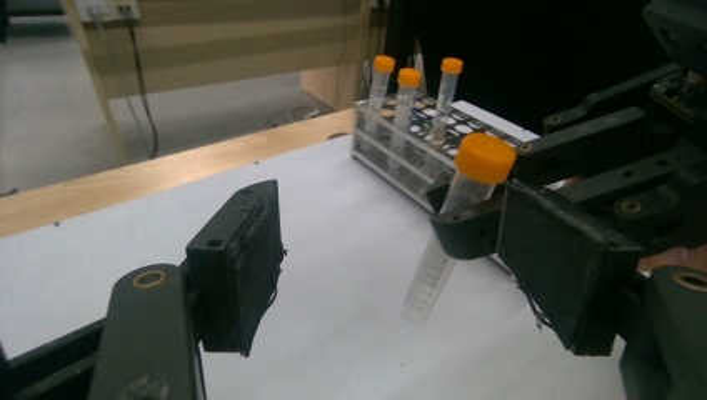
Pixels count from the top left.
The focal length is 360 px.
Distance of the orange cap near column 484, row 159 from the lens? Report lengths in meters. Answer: Depth: 0.132 m.
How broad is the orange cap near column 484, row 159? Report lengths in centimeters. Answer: Something like 2.0 cm.
